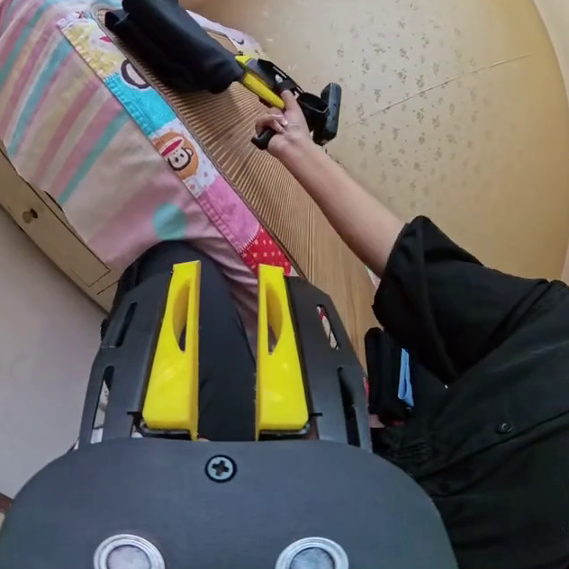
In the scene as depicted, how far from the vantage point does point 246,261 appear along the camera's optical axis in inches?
17.53

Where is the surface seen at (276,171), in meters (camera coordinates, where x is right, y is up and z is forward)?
(-0.013, 0.311, 0.667)

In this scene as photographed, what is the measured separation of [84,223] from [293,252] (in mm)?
454

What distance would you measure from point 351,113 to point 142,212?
5.962ft

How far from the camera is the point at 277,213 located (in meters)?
0.571

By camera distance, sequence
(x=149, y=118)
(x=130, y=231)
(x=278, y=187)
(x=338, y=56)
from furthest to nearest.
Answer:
1. (x=338, y=56)
2. (x=278, y=187)
3. (x=130, y=231)
4. (x=149, y=118)

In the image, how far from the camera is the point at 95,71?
192 millimetres

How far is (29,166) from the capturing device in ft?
0.909

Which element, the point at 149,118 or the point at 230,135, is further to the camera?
the point at 230,135

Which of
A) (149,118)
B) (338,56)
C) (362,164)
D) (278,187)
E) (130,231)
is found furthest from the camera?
(362,164)

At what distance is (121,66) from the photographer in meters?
0.220

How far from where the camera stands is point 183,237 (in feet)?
1.319

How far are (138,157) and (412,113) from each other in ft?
6.680

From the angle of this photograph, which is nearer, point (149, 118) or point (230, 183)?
point (149, 118)

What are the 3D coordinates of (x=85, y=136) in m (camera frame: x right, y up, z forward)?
(-0.284, 0.222, 0.260)

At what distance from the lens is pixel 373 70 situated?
1375 millimetres

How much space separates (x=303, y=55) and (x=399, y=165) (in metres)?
1.084

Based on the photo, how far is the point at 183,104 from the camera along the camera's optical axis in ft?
1.148

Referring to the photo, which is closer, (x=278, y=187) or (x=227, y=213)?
(x=227, y=213)

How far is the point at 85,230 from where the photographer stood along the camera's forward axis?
0.402m

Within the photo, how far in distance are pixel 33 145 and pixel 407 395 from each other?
1230 mm

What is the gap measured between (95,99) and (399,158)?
2089 millimetres

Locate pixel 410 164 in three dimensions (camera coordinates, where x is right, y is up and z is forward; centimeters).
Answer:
(104.0, 92.5, 181.1)
